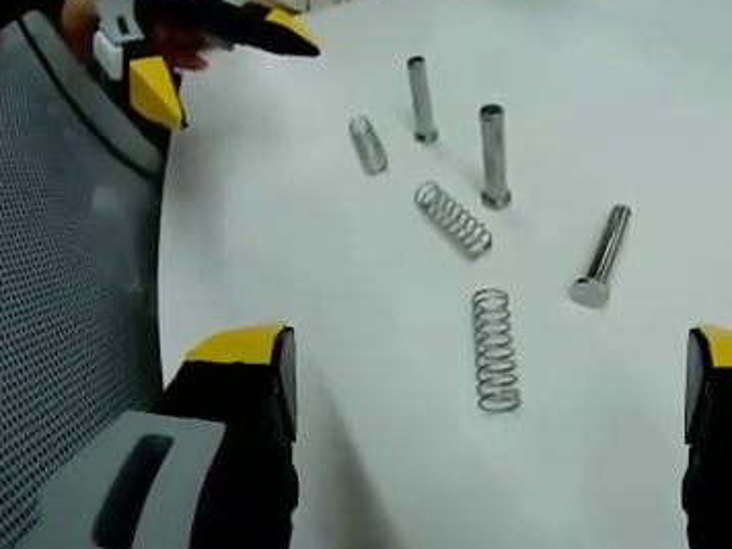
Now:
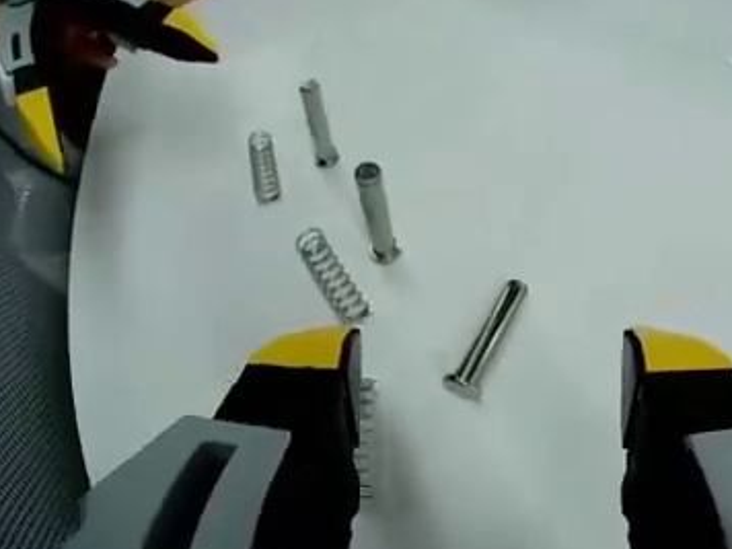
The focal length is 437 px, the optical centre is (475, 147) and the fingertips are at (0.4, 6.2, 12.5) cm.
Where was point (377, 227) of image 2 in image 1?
[493, 174]
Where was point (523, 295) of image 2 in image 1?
[627, 215]
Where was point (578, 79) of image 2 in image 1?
[633, 68]
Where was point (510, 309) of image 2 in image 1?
[620, 225]
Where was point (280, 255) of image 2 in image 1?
[390, 216]
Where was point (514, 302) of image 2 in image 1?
[621, 220]
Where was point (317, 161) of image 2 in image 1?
[417, 137]
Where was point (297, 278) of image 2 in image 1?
[416, 226]
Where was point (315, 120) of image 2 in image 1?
[419, 95]
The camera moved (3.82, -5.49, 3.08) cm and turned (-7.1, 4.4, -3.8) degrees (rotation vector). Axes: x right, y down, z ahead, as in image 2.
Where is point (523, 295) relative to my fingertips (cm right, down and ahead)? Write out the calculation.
Same point in image 1: (627, 215)
Lens distortion: small
Corrected for the turn = (627, 215) rotated by (7.1, -4.4, 3.8) degrees = (586, 168)
Parallax in y = 168 - 295 = -127 px
Pixels from centre = 168 - 147 = 21 px
Depth = (focal length × move down - pixels from centre × move ahead) / parallax = (437 × (-5.49) - 21 × 3.08) / (-127) = (-2399.13 - 64.68) / (-127) = -2463.81 / (-127) = 19.4 cm
Right of the camera ≈ 2.2 cm
Down from the camera ≈ 6.8 cm
From the fingertips = (right, down, depth) - fingertips = (2.2, 6.8, 19.4) - (0.4, 6.2, 12.5) = (1.8, 0.6, 6.9) cm
Would the fingertips close on that exact spot? no
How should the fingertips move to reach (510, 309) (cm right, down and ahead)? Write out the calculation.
Same point in image 1: (620, 225)
Lens distortion: small
Corrected for the turn = (620, 225) rotated by (7.1, -4.4, 3.8) degrees = (578, 177)
Parallax in y = 177 - 309 = -132 px
Pixels from centre = 177 - 147 = 30 px
Depth = (focal length × move down - pixels from centre × move ahead) / parallax = (437 × (-5.49) - 30 × 3.08) / (-132) = (-2399.13 - 92.4) / (-132) = -2491.53 / (-132) = 18.9 cm
Right of the camera ≈ 1.6 cm
Down from the camera ≈ 7.4 cm
From the fingertips = (right, down, depth) - fingertips = (1.6, 7.4, 18.9) - (0.4, 6.2, 12.5) = (1.2, 1.2, 6.4) cm
Would the fingertips close on that exact spot? no
